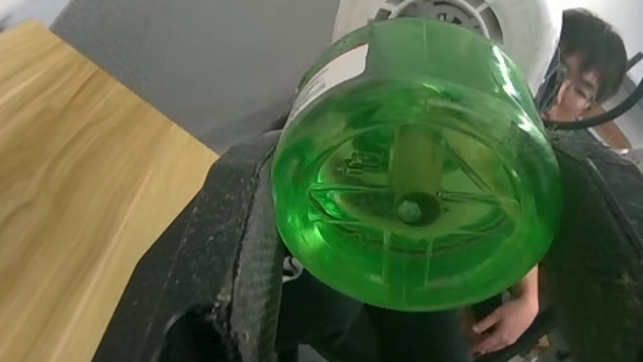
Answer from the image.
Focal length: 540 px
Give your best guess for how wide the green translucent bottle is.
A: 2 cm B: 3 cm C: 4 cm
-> C
